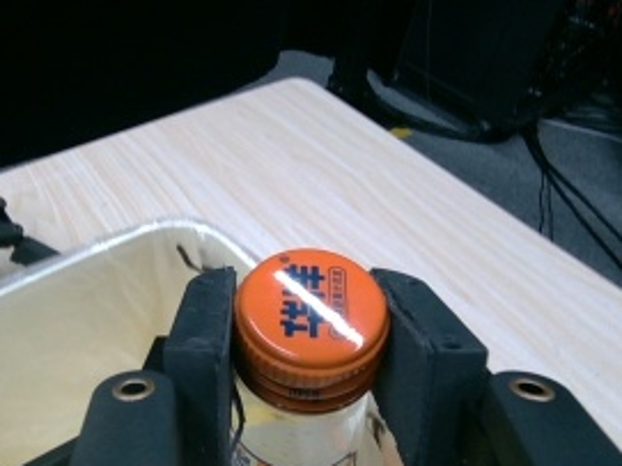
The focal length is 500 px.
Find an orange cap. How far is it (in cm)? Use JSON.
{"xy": [311, 304], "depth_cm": 8.7}
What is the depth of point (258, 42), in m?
1.475
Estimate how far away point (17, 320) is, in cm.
19.6
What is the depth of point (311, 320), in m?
0.084
